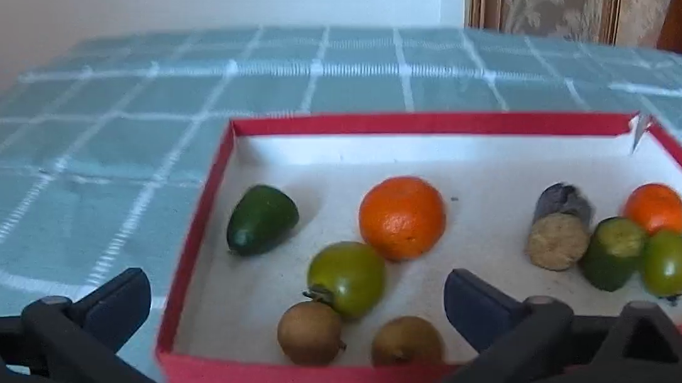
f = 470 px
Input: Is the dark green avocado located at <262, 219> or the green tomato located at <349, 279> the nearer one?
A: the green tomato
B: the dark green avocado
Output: A
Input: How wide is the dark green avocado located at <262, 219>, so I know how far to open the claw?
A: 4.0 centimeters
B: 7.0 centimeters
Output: A
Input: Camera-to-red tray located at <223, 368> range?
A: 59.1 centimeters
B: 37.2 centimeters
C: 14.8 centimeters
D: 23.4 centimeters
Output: C
